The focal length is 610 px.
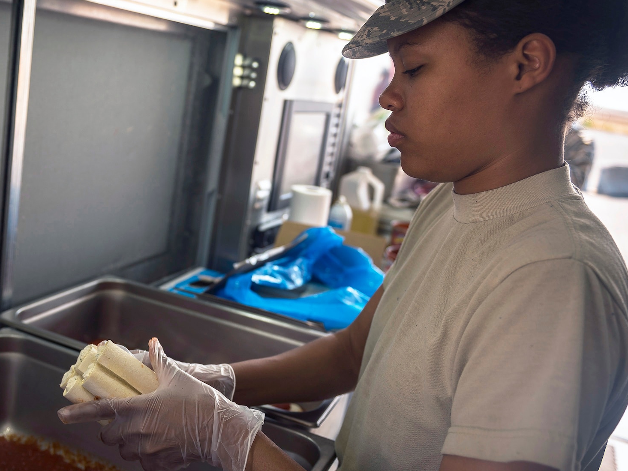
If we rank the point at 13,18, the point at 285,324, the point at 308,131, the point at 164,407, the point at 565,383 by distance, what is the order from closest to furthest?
the point at 565,383, the point at 164,407, the point at 13,18, the point at 285,324, the point at 308,131

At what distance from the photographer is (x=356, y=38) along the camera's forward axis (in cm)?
98

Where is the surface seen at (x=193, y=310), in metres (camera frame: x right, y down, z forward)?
(-0.41, 0.26, 2.05)

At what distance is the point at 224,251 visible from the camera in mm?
2787

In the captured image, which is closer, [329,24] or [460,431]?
[460,431]

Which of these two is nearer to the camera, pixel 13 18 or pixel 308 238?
pixel 13 18

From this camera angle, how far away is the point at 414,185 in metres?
4.60

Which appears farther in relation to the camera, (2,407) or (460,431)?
(2,407)

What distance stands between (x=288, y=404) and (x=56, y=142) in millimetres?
1095

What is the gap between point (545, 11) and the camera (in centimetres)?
84

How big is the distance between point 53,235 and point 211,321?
1.94ft

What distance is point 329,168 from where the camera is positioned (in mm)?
3677

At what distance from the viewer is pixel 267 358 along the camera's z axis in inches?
54.6

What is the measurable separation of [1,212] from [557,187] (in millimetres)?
1444

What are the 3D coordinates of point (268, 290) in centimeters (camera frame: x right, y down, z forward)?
(-18, 22, 238)

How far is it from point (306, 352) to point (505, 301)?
687 mm

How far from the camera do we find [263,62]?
2595 millimetres

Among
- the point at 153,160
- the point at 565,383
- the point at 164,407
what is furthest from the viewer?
the point at 153,160

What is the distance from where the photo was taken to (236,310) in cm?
203

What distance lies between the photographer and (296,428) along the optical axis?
1.43 m

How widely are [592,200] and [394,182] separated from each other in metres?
10.8

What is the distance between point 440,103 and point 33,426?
4.48 feet

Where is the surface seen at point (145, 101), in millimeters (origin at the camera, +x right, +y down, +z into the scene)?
(-635, -505, 2259)
